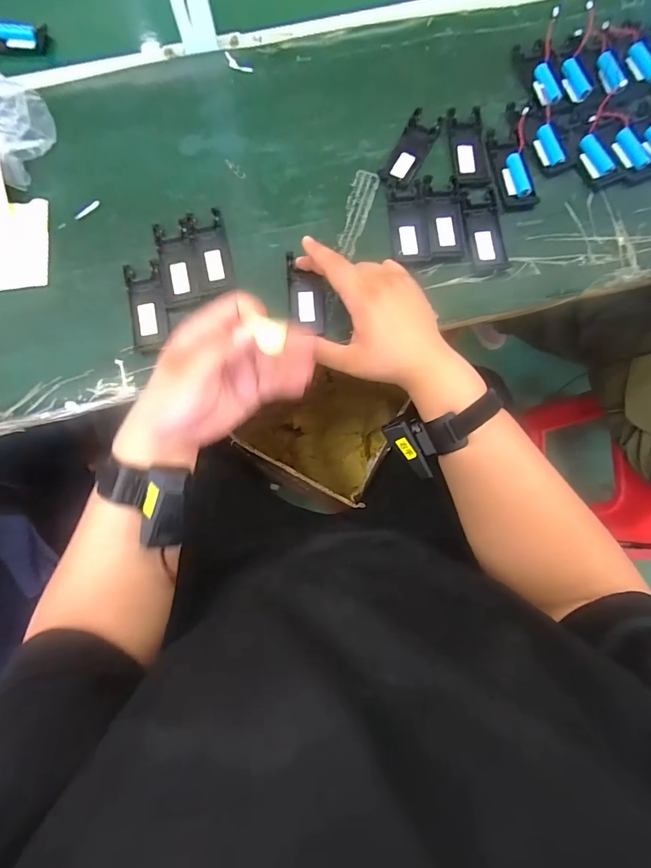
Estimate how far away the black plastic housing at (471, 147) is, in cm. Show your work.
Endpoints: (454, 109), (467, 186)
Physical size ~ 9.2 cm
Apparent size = sqrt((467 - 454)**2 + (186 - 109)**2) = 78 px
Focal length ~ 400 px
Depth = focal length * physical size / apparent size = 400 * 9.2 / 78 = 47.2 cm
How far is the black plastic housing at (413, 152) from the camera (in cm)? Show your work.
Endpoints: (421, 109), (380, 179)
Physical size ~ 9.5 cm
Apparent size = sqrt((421 - 380)**2 + (179 - 109)**2) = 81 px
Depth = focal length * physical size / apparent size = 400 * 9.5 / 81 = 46.9 cm
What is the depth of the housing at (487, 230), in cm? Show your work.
Endpoints: (475, 188), (492, 273)
Physical size ~ 9.6 cm
Apparent size = sqrt((492 - 475)**2 + (273 - 188)**2) = 87 px
Depth = focal length * physical size / apparent size = 400 * 9.6 / 87 = 44.1 cm
